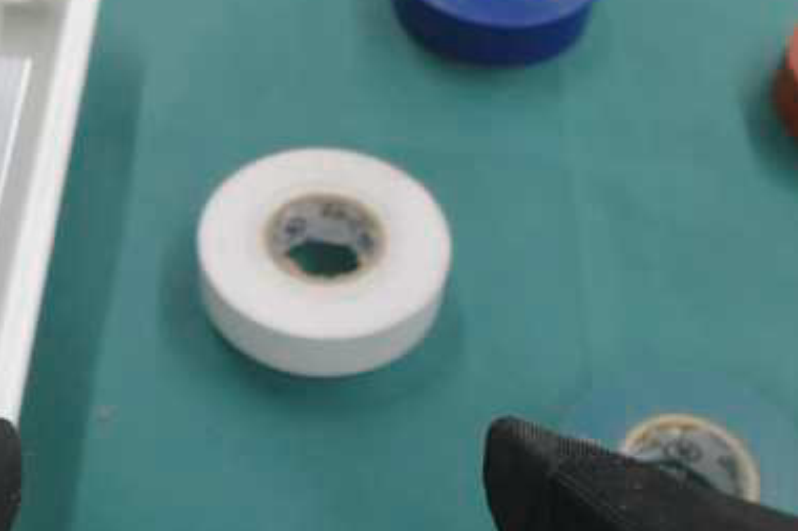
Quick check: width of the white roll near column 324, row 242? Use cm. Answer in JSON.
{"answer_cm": 7.4}
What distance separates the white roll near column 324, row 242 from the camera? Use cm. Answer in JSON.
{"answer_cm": 41.9}
